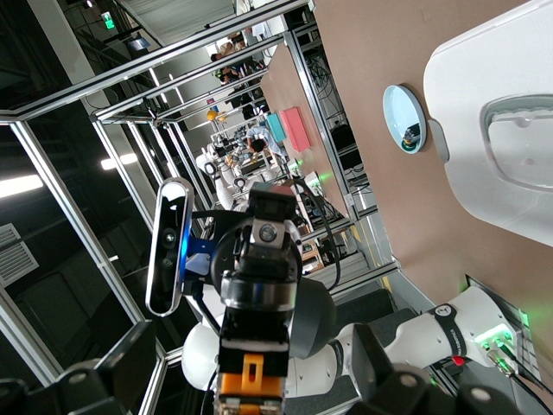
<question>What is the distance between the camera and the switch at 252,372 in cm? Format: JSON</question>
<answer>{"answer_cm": 26.3}</answer>
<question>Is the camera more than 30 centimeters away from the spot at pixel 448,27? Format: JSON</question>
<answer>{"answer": true}</answer>
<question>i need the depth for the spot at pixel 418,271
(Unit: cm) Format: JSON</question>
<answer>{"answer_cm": 126.4}</answer>
